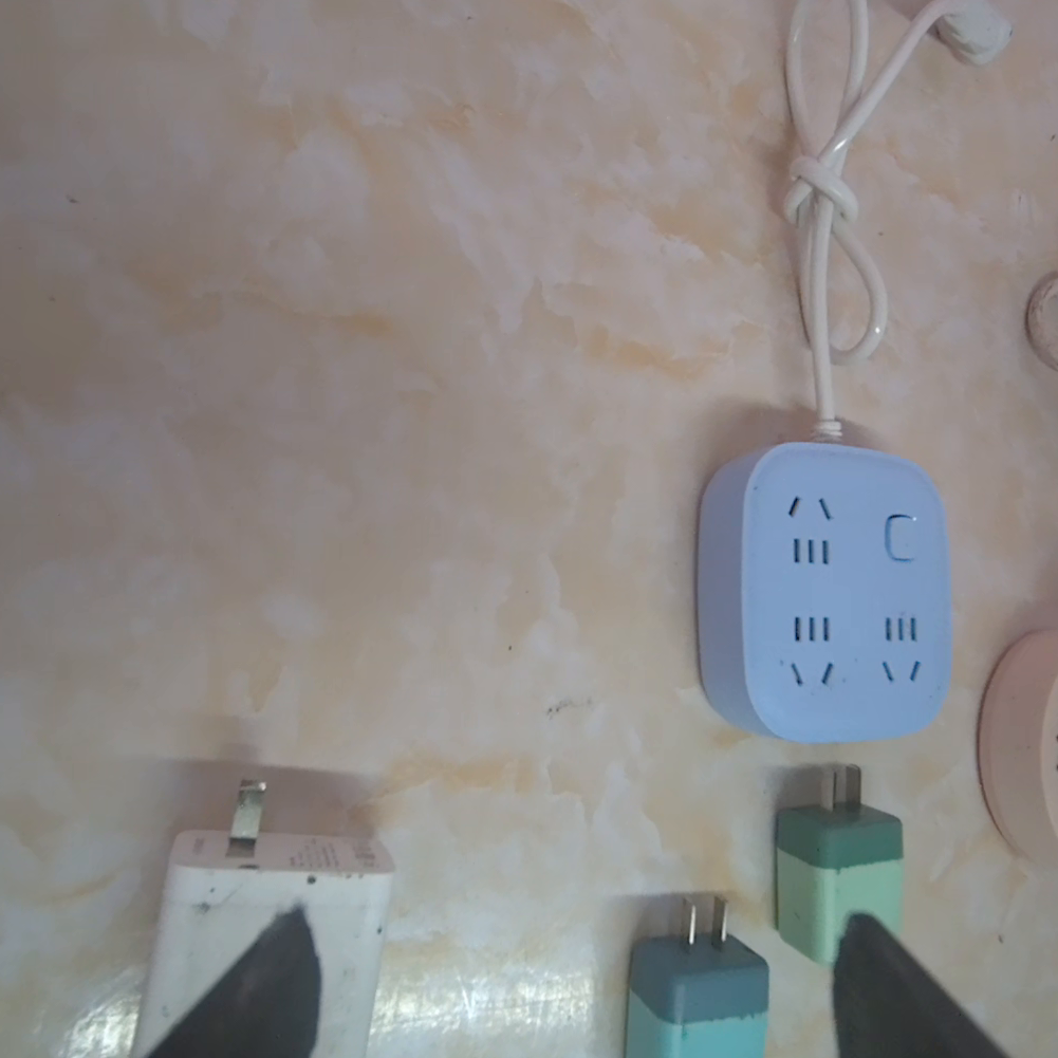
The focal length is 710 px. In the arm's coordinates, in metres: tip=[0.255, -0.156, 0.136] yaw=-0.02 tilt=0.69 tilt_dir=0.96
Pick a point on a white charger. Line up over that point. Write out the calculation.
White charger: pixel (229, 907)
Spot straight below the gripper: (379, 774)
Offset right in the image ≈ -0.040 m
Offset up in the image ≈ -0.020 m
Image right, in the arm's axes = (cos(yaw), sin(yaw)) = (cos(-0.02), sin(-0.02)) = (1.000, -0.020)
Image up, in the arm's axes = (-sin(yaw), cos(yaw)) = (0.020, 1.000)
Move = offset right * image right + offset up * image up = -0.040 * (1.000, -0.020) + (-0.020) * (0.020, 1.000) = (-0.040, -0.019) m
Target = tip + move = (0.255, -0.156) + (-0.040, -0.019) = (0.215, -0.175) m
Distance to move = sqrt((-0.040)^2 + (-0.019)^2) = 0.044 m
Lined up to begin with (within 0.02 m)? 0.044 >= 0.02, so no
